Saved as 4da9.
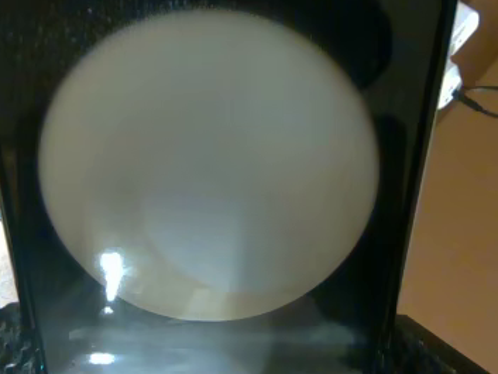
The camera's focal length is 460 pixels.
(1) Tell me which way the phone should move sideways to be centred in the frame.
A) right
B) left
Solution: A)
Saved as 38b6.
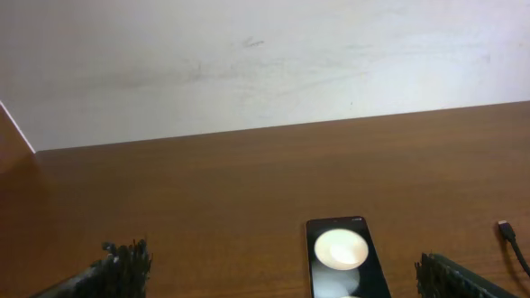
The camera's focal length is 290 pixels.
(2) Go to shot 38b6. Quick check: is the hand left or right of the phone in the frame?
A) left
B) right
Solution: A)
